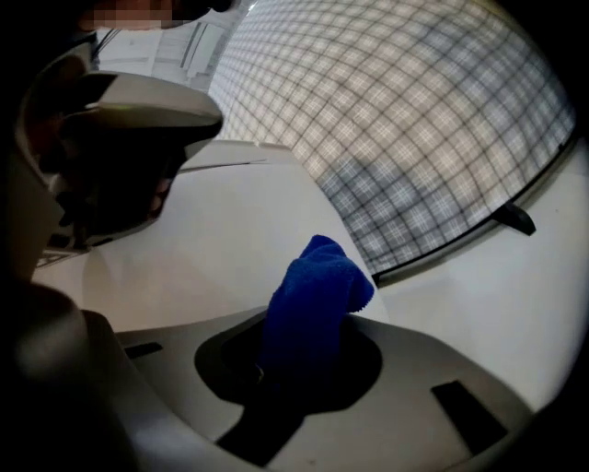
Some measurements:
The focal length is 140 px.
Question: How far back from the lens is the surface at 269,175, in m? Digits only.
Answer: 0.220

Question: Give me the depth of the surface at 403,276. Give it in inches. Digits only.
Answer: 14.6

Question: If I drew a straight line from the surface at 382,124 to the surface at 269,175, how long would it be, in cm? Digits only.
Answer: 33.6

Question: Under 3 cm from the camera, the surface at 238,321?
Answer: no

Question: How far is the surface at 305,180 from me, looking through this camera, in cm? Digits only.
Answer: 28.1

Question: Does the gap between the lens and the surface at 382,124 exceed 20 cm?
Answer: yes

